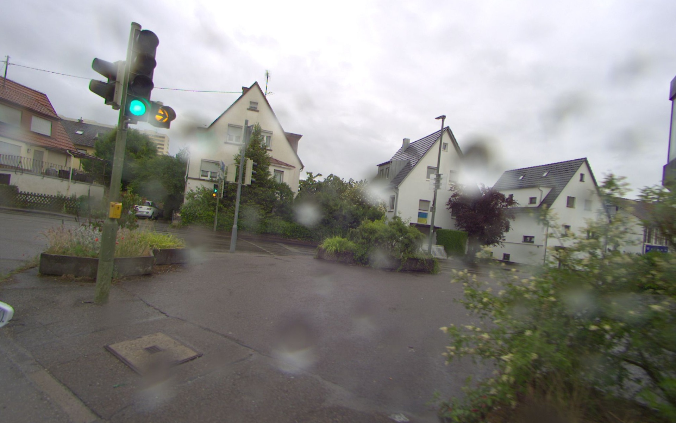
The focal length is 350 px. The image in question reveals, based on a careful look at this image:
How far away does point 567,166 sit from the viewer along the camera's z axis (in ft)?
120

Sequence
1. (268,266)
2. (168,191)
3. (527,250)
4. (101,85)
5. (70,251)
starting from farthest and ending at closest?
(527,250) → (168,191) → (268,266) → (70,251) → (101,85)

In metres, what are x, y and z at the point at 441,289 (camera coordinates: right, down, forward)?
(2.35, 1.51, 8.01)

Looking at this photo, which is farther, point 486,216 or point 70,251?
point 486,216

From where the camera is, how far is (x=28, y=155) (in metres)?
25.7

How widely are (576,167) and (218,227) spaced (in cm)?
3499

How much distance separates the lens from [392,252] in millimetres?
11850

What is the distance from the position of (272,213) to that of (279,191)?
1.52 metres

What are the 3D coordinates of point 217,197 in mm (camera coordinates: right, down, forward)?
(-8200, -1490, 23266)

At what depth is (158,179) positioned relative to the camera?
2806 centimetres

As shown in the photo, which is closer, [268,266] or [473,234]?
[268,266]

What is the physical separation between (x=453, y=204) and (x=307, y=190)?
53.7ft

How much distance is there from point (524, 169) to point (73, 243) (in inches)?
1813

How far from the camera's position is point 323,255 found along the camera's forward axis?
12.6 m

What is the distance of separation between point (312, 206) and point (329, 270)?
49.2ft

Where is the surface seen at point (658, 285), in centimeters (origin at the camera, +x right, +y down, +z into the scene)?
(188, 37, 205)

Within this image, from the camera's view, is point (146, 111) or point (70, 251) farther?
point (70, 251)

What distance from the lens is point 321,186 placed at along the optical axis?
125ft

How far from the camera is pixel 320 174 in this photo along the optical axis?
39.2 m

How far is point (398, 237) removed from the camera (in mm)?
11763

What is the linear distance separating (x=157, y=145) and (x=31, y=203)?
66.3 feet

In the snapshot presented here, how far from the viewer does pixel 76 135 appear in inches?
1804

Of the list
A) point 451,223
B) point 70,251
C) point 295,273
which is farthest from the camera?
point 451,223
